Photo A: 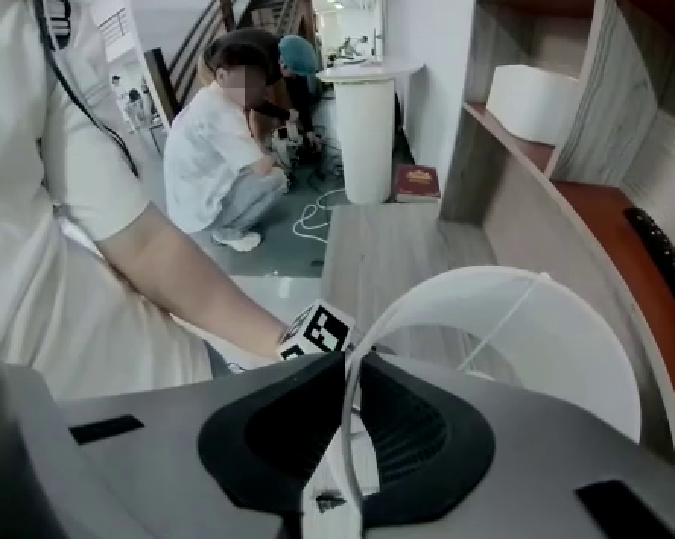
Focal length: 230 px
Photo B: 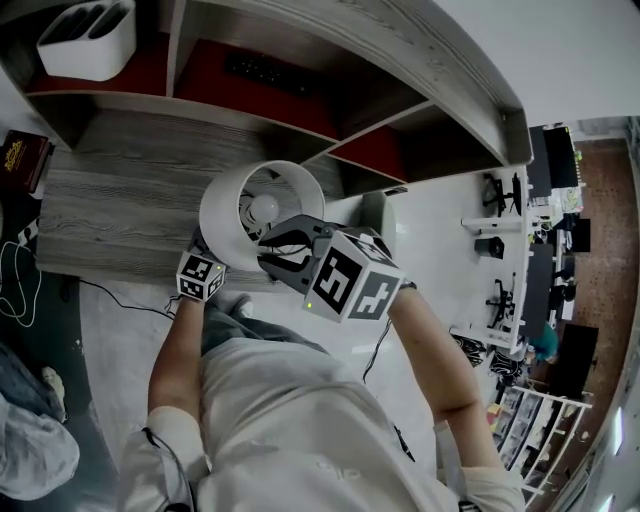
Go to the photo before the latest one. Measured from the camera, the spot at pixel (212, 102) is 0.719 m away.
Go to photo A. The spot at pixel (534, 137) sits 0.222 m from the camera.
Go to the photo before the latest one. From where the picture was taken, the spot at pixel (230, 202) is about 0.983 m away.
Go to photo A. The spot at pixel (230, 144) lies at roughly 0.819 m from the camera.
